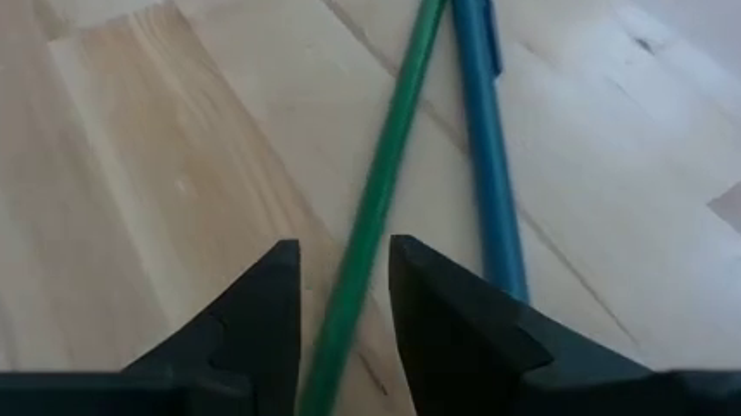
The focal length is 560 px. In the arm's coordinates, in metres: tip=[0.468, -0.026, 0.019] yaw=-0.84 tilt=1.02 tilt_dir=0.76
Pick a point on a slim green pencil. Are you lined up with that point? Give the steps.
Slim green pencil: pixel (356, 268)
Where the gripper would land if lowered vertically: (341, 306)
Error right in the picture ~ 0.004 m
Error up in the picture ~ 0.009 m
Picture right, in the arm's axes = (cos(yaw), sin(yaw)) = (cos(-0.84), sin(-0.84)) = (0.667, -0.745)
Picture up, in the arm's axes = (-sin(yaw), cos(yaw)) = (0.745, 0.667)
Move = error right * picture right + error up * picture up = 0.004 * (0.667, -0.745) + 0.009 * (0.745, 0.667) = (0.009, 0.003) m
Target = tip + move = (0.468, -0.026) + (0.009, 0.003) = (0.477, -0.023) m
Distance to move = sqrt(0.009**2 + 0.003**2) = 0.009 m
Lined up (within 0.02 m)? 0.009 < 0.02, so yes
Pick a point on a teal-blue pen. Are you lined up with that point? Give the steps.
Teal-blue pen: pixel (475, 21)
Where the gripper would land if lowered vertically: (341, 306)
Error right in the picture ~ 0.047 m
Error up in the picture ~ 0.092 m
Picture right, in the arm's axes = (cos(yaw), sin(yaw)) = (cos(-0.84), sin(-0.84)) = (0.667, -0.745)
Picture up, in the arm's axes = (-sin(yaw), cos(yaw)) = (0.745, 0.667)
Move = error right * picture right + error up * picture up = 0.047 * (0.667, -0.745) + 0.092 * (0.745, 0.667) = (0.100, 0.026) m
Target = tip + move = (0.468, -0.026) + (0.100, 0.026) = (0.568, 0.000) m
Distance to move = sqrt(0.100**2 + 0.026**2) = 0.103 m
Lined up (within 0.02 m)? 0.103 >= 0.02, so no
